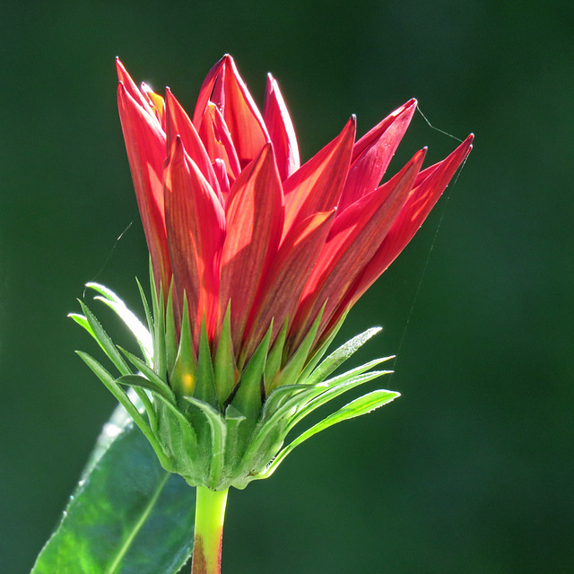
Nearer to camera: the green leaf at <123, 513>, or the green sepal at <335, 418>? Tell me briefly.
The green sepal sits closer.

Tell me if the red petal at <146, 177> is beyond 5 cm from the camera. (Y/N)
Y

What's the camera depth reading for the flower head? Tell me briefly.
About 10.1 cm from the camera.

How far does the camera sit from pixel <333, 152>? Tell me briefly.
It's about 9.9 cm away.

